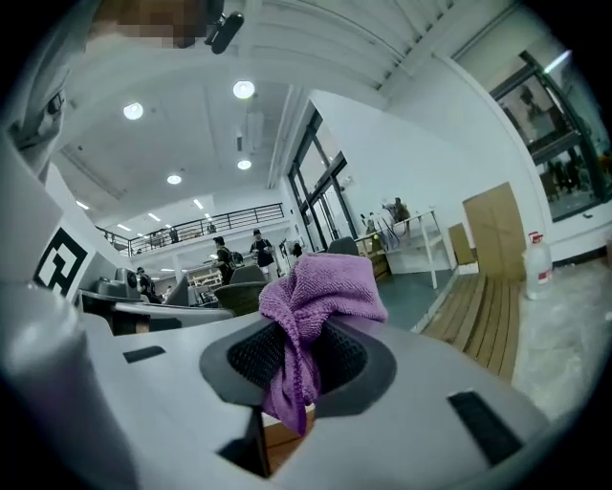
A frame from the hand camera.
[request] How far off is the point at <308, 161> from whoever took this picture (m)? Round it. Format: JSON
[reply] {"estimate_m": 4.6}
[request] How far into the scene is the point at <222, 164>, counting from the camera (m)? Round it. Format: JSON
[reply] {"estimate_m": 4.9}
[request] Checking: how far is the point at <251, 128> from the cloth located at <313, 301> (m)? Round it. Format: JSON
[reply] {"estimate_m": 5.7}
